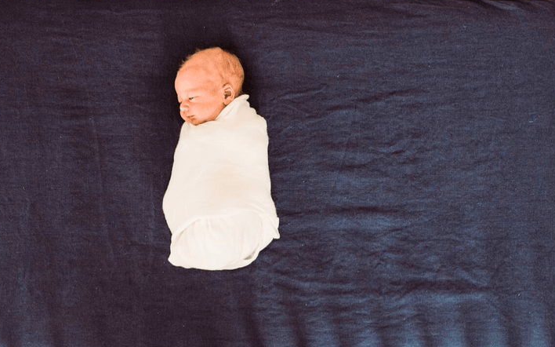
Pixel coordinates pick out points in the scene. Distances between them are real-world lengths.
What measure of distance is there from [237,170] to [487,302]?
2.43ft

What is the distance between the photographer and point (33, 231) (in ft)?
4.02

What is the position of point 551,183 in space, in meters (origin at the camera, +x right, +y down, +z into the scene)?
(0.71, 0.03, 1.33)

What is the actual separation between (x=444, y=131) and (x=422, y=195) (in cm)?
18

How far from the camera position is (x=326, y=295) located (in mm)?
1275

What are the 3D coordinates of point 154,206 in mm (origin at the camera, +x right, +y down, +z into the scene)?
(-322, 85, 1253)

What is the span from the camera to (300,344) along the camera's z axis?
126 cm

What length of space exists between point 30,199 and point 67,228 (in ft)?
0.41

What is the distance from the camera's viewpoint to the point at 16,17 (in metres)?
1.25

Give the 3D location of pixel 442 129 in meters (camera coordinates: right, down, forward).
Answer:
(0.43, -0.12, 1.33)

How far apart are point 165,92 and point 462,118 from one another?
2.59 ft

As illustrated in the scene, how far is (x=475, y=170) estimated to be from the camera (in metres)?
1.32

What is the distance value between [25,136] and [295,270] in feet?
2.59

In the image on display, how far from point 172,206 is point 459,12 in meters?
0.91

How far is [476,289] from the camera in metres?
1.31

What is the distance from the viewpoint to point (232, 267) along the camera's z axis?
1215 millimetres

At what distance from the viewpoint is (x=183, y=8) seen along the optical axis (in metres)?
1.29

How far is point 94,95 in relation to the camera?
126cm
